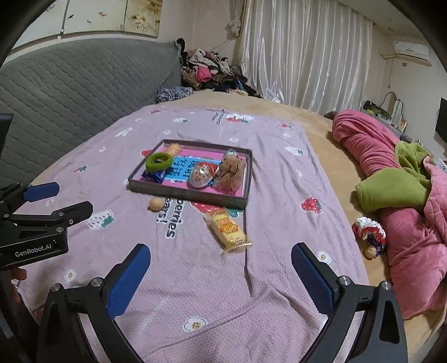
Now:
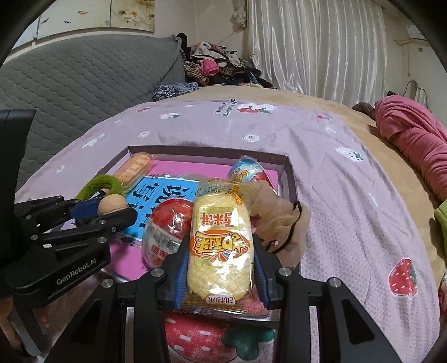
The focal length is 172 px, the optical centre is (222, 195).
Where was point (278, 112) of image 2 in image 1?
[254, 122]
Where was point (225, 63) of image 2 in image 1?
[216, 71]
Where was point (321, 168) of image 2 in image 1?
[271, 157]
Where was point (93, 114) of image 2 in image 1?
[112, 110]
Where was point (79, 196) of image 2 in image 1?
[148, 161]
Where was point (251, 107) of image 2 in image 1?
[235, 117]
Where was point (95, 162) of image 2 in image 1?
[135, 146]
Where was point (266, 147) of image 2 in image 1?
[241, 145]
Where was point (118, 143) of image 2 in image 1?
[148, 136]
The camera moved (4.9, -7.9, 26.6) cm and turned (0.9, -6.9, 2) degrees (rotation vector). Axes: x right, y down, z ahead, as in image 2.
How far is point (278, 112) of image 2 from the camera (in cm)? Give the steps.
In image 1: (254, 122)
Lens distortion: too large to triangulate
Estimated depth ≈ 51.1 cm
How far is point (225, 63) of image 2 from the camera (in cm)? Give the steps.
In image 1: (216, 71)
Lens distortion: too large to triangulate
Estimated depth ≈ 134.2 cm
